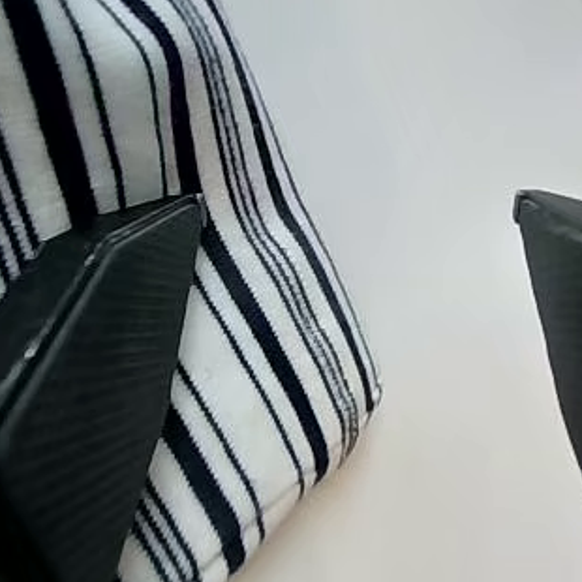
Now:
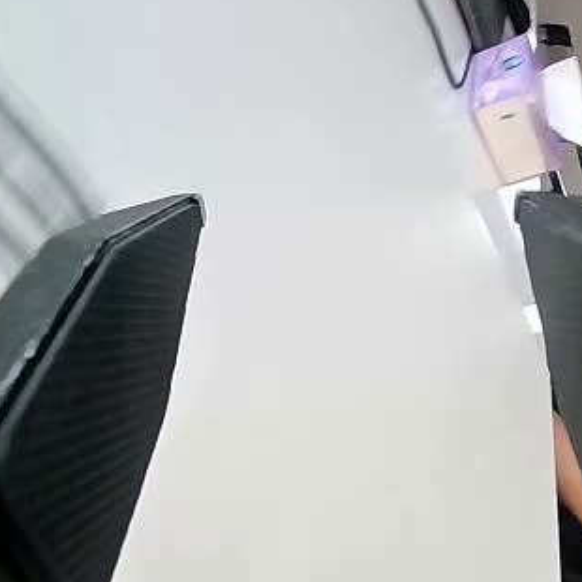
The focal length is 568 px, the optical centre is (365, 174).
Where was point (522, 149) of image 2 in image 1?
out of view
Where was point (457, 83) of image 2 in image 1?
out of view
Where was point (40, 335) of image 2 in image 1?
on the gripper
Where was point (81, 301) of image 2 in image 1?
on the gripper
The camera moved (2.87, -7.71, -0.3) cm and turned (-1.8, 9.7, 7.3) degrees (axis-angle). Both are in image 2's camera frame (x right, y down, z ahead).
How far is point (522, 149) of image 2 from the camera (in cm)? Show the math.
Same point in image 1: out of view, so can't triangulate
Depth by eye: about 57.4 cm
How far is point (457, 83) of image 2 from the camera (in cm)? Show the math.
Same point in image 1: out of view, so can't triangulate
Depth by eye: about 56.3 cm
